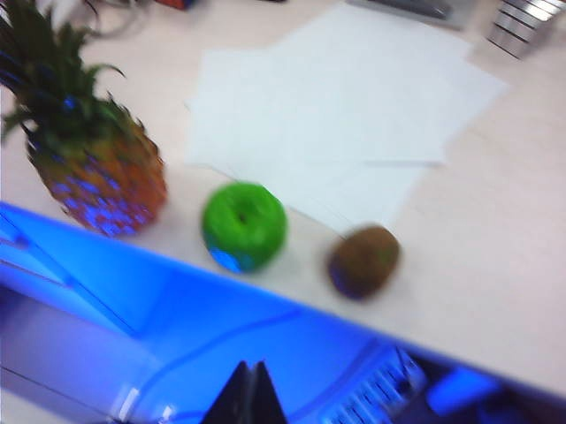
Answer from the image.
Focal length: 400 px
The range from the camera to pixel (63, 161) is 32.1cm.
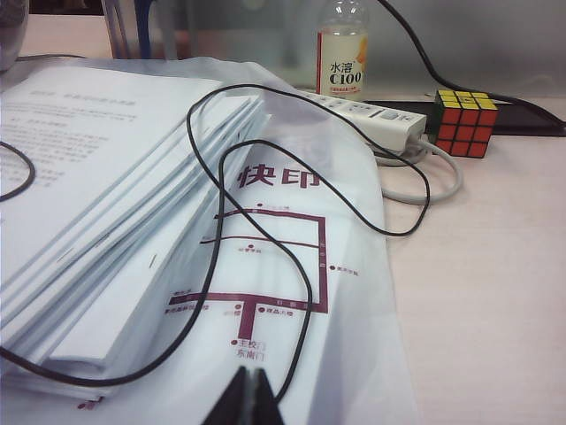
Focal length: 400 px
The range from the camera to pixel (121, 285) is 20.9cm.
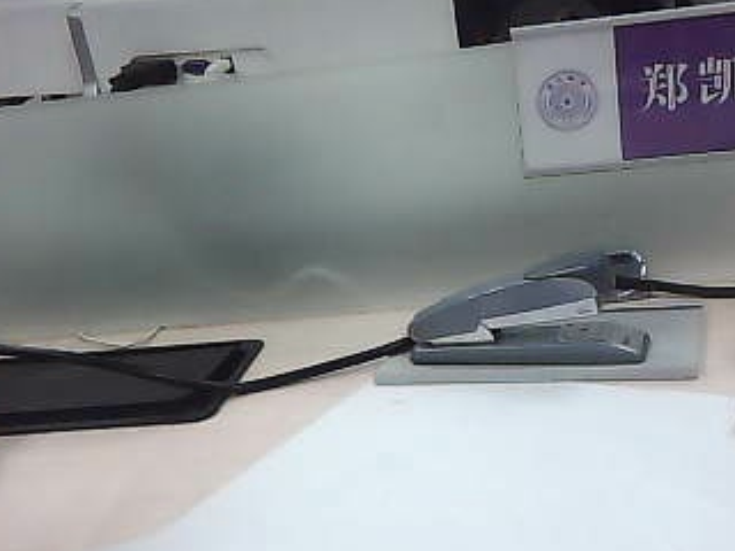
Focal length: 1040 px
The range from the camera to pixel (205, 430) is 58.2cm.
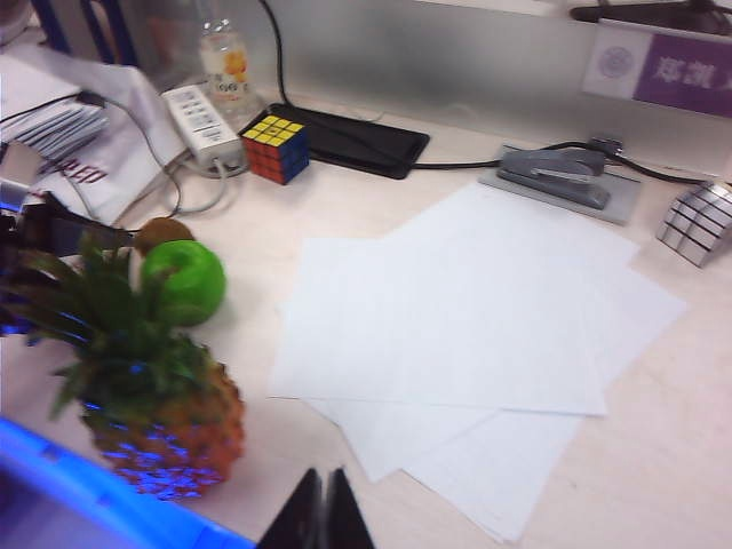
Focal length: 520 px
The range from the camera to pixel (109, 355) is 29.9cm.
